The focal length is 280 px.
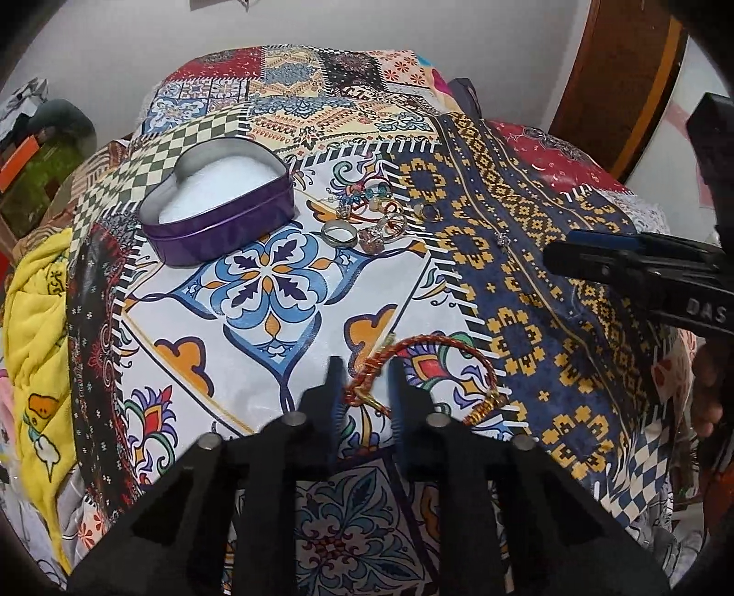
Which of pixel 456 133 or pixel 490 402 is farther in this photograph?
pixel 456 133

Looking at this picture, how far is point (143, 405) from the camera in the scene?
0.315 ft

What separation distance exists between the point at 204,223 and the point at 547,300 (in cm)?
21.5

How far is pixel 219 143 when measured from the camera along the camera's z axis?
17.3 centimetres

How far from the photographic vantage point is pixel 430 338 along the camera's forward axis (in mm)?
137

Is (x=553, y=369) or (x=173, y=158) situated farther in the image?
(x=173, y=158)

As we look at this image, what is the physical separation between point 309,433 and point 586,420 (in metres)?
0.135

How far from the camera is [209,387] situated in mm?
104

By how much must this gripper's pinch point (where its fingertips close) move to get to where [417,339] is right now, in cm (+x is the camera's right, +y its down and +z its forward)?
(2.5, -1.3, 0.6)

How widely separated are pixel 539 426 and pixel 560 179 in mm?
229

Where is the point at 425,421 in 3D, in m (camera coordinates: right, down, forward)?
(0.018, 0.039, 0.080)

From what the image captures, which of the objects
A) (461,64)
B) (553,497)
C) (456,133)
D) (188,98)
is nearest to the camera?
(553,497)

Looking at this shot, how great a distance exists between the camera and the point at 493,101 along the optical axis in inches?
55.63

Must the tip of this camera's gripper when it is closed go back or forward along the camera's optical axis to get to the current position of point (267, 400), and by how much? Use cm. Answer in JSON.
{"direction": "back", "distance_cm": 2.5}

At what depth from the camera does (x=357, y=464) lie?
0.311 feet

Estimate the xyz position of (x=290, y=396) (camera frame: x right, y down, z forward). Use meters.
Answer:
(-0.032, 0.041, 0.108)

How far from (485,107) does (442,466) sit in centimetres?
205.6

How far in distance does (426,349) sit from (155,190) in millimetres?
191

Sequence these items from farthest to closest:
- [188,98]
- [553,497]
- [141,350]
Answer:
1. [188,98]
2. [141,350]
3. [553,497]

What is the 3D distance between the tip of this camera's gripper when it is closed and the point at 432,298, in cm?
5.2

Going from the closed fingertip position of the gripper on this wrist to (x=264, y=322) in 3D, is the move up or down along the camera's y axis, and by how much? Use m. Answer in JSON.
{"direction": "up", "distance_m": 0.022}

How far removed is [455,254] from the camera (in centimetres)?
17.0

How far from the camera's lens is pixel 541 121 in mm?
1578

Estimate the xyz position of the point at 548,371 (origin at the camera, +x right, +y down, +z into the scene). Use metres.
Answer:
(0.103, 0.043, 0.133)

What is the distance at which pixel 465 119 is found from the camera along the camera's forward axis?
245mm

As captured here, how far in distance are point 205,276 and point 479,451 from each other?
156 mm
